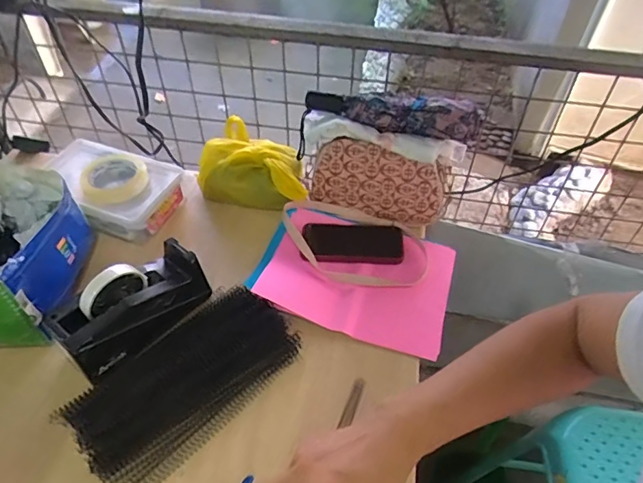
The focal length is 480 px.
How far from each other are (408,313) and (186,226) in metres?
0.410

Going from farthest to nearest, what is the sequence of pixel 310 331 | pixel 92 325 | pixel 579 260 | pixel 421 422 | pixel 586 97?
pixel 579 260
pixel 586 97
pixel 310 331
pixel 92 325
pixel 421 422

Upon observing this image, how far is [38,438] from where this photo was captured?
22.80 inches

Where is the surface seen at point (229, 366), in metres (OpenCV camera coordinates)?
(-0.123, 0.168, 0.646)

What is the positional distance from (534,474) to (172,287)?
130.4 centimetres

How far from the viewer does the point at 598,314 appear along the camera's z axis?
1.360 feet

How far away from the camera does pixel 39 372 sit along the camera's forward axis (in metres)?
0.664

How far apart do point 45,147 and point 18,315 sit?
0.549 metres

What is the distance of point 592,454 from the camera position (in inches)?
33.98

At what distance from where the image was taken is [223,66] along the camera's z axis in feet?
2.677

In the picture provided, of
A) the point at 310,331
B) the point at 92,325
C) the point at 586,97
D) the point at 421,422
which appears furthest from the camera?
the point at 586,97

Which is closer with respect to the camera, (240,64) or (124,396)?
(124,396)

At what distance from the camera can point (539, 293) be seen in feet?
3.327

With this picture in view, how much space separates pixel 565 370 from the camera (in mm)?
403

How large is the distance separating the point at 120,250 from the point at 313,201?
13.33 inches

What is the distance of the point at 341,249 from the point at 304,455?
54.6cm

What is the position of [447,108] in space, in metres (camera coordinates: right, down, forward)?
(0.196, -0.206, 0.742)

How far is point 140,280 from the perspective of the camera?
652 millimetres

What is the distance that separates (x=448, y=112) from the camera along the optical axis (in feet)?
2.425

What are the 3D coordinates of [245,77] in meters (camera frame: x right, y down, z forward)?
(-0.130, -0.280, 0.821)

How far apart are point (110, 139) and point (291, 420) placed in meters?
0.692

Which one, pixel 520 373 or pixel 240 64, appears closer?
pixel 520 373

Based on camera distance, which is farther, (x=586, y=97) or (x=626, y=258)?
(x=626, y=258)
